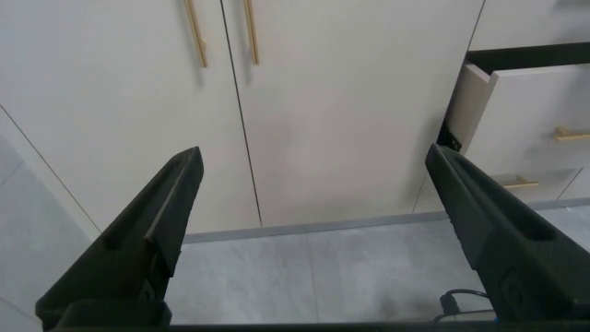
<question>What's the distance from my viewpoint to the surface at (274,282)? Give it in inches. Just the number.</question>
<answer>30</answer>
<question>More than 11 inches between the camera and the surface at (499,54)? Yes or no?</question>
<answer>Yes.</answer>
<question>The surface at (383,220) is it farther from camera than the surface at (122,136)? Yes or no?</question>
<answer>Yes.</answer>
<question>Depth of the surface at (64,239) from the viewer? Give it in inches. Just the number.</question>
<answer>26</answer>
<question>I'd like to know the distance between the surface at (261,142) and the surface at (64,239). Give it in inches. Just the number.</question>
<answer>19</answer>
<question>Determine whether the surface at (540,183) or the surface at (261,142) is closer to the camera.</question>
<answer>surface at (261,142)</answer>
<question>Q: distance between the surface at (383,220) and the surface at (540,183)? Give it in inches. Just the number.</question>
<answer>16</answer>
